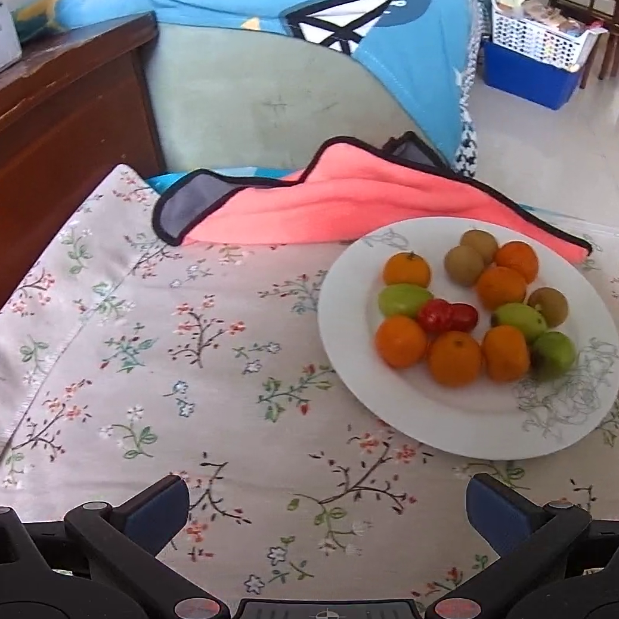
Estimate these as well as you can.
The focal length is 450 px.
Operator: How wide is the orange @ x=454, y=358 from the gripper's point of view in millimetres?
Robot: 32 mm.
Operator: which one closer to camera, the flower-patterned table @ x=160, y=365 or the folded pink cloth @ x=364, y=198?
Robot: The flower-patterned table.
Operator: How far off is the white plate @ x=471, y=431 from whoever took this picture in millimetres?
Robot: 228 mm.
Operator: I want to know how far the orange @ x=454, y=358 is from the camera. Report lengths in millimetres.
Robot: 237 mm.
